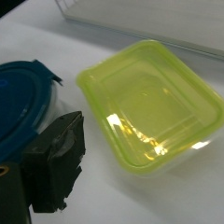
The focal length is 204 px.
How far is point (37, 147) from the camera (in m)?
0.068
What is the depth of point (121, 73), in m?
0.240
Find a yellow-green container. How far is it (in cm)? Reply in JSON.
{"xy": [152, 107], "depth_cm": 20.5}
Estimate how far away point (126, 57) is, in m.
0.251
